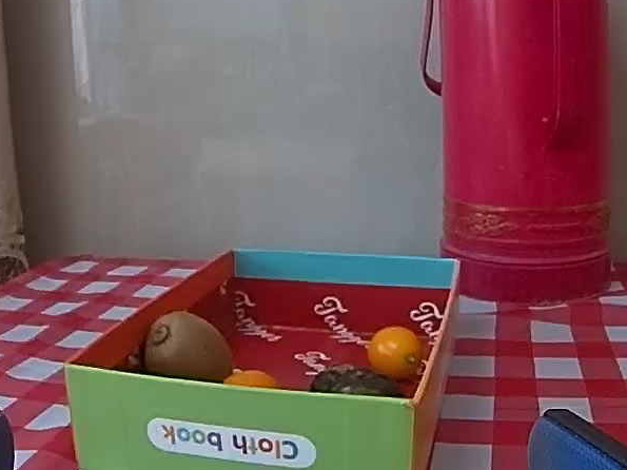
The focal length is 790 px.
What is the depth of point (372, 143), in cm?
76.7
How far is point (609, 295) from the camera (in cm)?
60.8
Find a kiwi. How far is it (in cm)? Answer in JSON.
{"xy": [182, 346], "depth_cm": 41.7}
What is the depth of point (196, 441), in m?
0.34
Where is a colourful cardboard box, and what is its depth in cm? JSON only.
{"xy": [288, 313], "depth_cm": 56.7}
